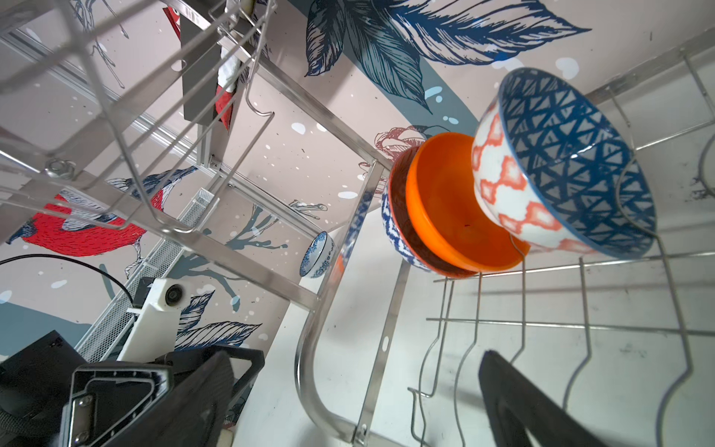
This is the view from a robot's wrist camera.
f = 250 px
Hey, is the triangle-patterned bowl at (549, 151) within 50cm of your fingertips right now? (Y/N)
Y.
